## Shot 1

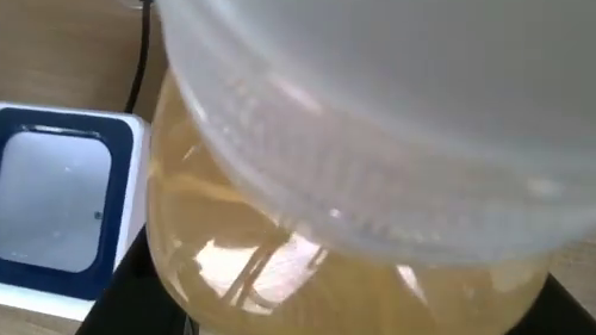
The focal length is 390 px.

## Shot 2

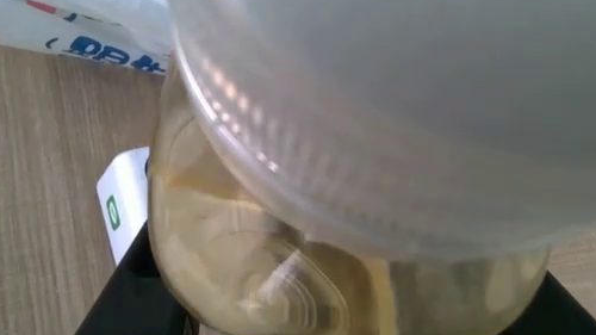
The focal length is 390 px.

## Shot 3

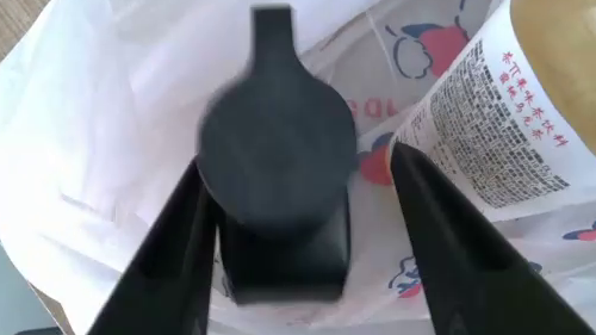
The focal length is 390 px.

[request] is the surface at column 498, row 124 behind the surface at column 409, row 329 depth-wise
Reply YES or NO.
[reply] NO
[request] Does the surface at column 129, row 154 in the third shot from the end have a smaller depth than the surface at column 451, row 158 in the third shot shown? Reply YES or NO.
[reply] NO
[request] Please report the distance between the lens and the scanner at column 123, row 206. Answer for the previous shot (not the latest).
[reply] 7.3 in
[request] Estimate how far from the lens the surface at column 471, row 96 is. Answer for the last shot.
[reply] 4.6 in
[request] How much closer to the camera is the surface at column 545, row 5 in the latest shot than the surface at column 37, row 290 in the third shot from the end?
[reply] 3.2 in
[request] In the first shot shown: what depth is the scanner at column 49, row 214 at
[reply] 7.0 in
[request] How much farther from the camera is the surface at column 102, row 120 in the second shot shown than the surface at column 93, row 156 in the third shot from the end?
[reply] 2.3 in
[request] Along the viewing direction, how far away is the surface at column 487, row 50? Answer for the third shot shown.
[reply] 4.2 in
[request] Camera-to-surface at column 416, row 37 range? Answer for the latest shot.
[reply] 8.8 in
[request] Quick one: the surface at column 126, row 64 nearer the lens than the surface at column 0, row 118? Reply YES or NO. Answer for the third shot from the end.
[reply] NO
